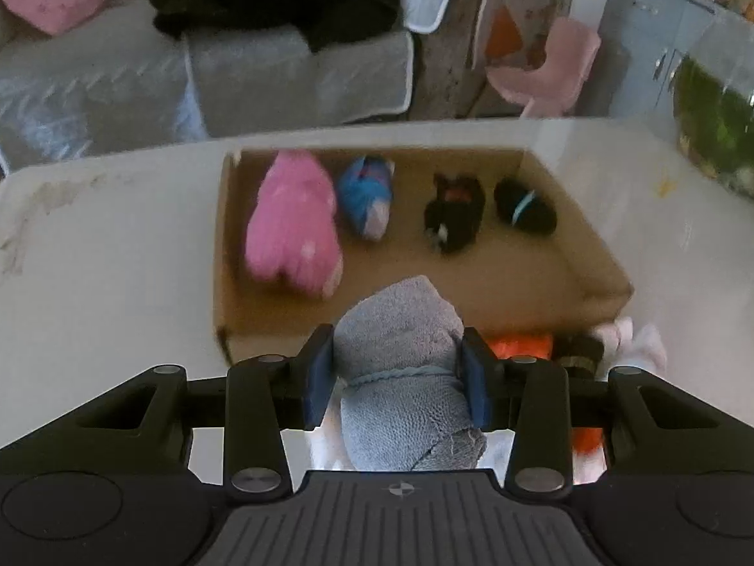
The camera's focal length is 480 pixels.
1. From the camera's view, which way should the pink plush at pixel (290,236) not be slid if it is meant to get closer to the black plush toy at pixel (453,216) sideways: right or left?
Left.
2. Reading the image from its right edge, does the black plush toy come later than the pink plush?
No.
